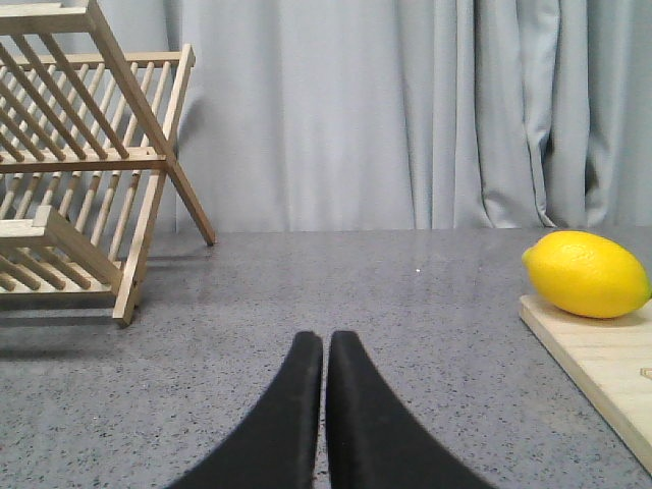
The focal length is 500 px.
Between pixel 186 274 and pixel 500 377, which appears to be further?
pixel 186 274

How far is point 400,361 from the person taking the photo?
1.238ft

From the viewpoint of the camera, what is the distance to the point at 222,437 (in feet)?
0.977

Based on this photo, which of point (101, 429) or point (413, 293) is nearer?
point (101, 429)

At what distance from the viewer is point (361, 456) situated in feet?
0.221

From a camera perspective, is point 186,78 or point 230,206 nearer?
point 186,78

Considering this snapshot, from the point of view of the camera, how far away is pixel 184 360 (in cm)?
39.2

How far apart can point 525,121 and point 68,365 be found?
63.0 cm

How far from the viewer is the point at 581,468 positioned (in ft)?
0.857

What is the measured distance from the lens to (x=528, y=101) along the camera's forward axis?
2.323ft

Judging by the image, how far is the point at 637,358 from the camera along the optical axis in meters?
0.333

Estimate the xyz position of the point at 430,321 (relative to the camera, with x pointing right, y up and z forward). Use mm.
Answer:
(92, -86, 444)

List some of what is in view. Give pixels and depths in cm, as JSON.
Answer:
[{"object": "lemon", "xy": [588, 273], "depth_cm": 36.9}, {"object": "wooden dish rack", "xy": [83, 164], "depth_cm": 53.1}]

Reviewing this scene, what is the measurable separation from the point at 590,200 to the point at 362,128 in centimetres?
35.7

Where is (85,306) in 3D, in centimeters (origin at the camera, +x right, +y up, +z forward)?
(-24.4, -8.3, 51.1)

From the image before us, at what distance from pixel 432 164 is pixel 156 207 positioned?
0.413 m

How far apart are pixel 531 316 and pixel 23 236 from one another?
385 millimetres

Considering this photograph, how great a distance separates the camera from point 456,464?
65 millimetres
